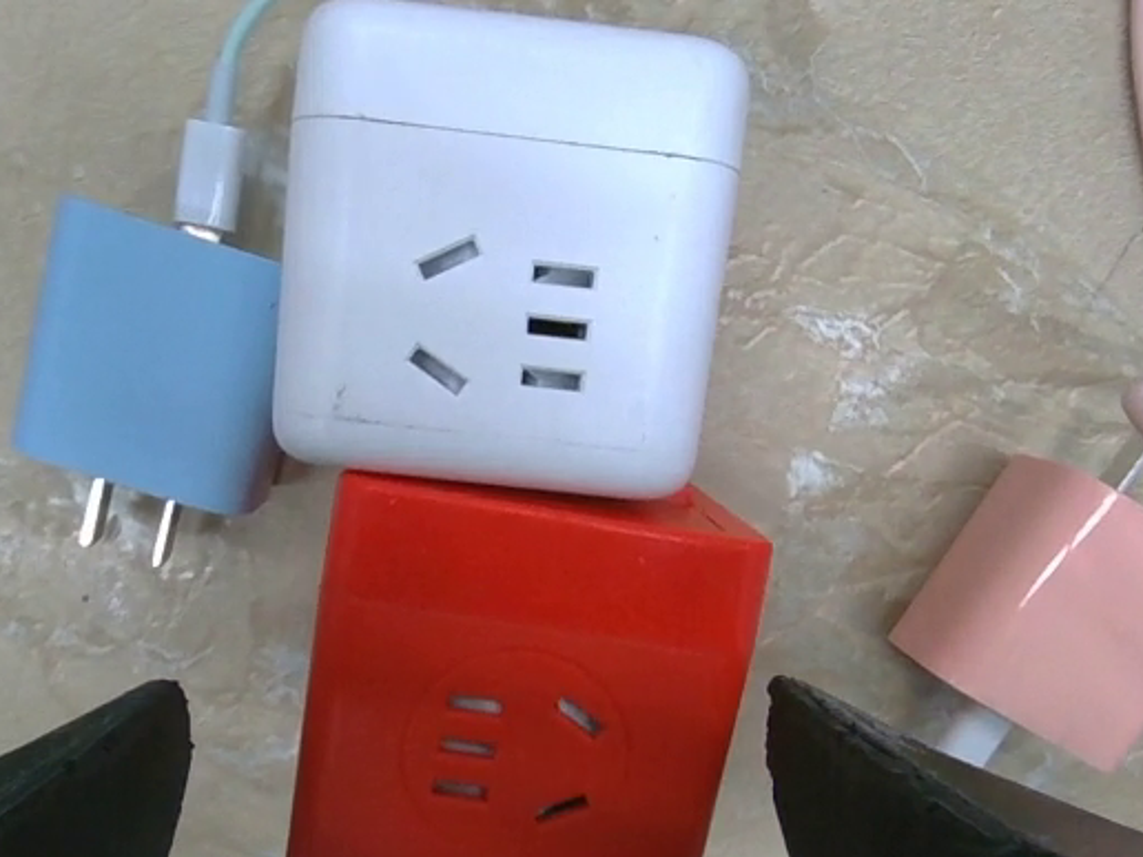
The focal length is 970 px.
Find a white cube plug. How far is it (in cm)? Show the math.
Position in the image: (515, 142)
Edge pixels: (284, 223), (719, 274)
Size in pixels = sqrt((719 - 284)^2 + (274 - 223)^2) = 438 px
Actual size: about 5.5 cm
Distance = focal length * actual size / size in pixels = 970 * 5.5 / 438 = 12.2 cm
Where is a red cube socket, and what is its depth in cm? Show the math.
Position in the image: (532, 618)
Edge pixels: (313, 663), (733, 718)
Size in pixels = sqrt((733 - 313)^2 + (718 - 663)^2) = 424 px
Actual size: about 5.6 cm
Distance = focal length * actual size / size in pixels = 970 * 5.6 / 424 = 12.8 cm
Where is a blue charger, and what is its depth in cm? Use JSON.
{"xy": [142, 410], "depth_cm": 15.1}
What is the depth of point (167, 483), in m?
0.154
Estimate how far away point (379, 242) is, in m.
0.117
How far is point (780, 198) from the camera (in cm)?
17.1
